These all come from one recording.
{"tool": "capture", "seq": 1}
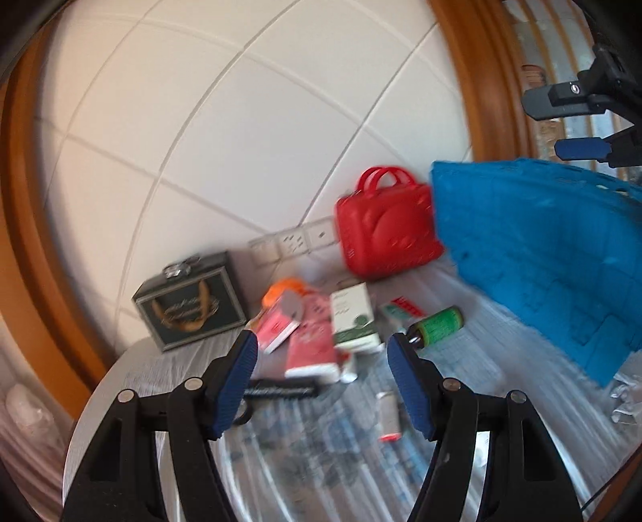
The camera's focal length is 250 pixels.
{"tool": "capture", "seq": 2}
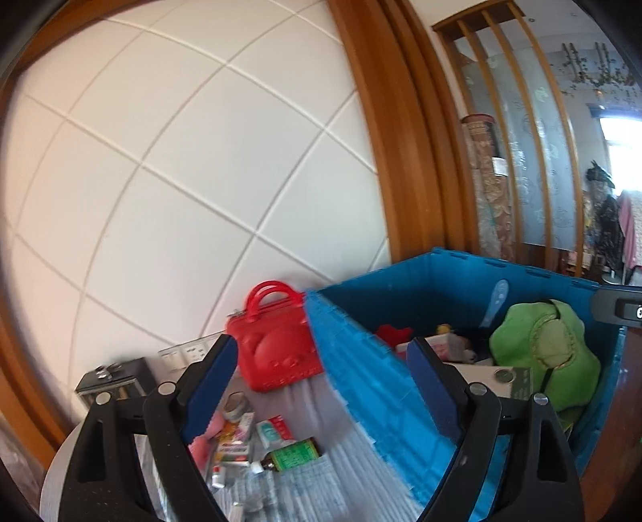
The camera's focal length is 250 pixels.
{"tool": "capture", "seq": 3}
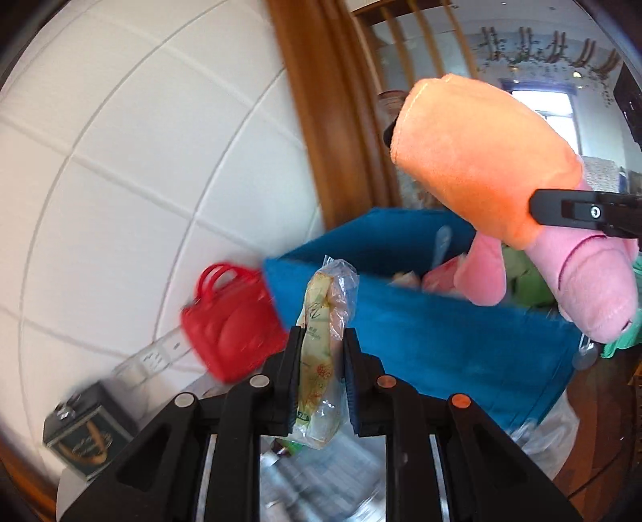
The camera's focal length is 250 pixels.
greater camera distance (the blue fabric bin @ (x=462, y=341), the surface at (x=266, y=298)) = the surface at (x=266, y=298)
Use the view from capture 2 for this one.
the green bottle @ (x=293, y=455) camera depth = 38.5cm
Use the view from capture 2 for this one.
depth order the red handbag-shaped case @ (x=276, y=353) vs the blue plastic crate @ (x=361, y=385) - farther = the red handbag-shaped case
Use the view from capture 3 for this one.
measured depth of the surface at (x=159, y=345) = 55.1cm
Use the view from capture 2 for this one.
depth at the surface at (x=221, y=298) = 68.7cm
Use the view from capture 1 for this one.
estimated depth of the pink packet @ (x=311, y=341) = 43.4cm
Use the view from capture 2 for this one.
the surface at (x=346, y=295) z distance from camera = 57.2cm
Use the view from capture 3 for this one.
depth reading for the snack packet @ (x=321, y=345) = 10.9cm
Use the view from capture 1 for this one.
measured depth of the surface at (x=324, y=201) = 68.0cm
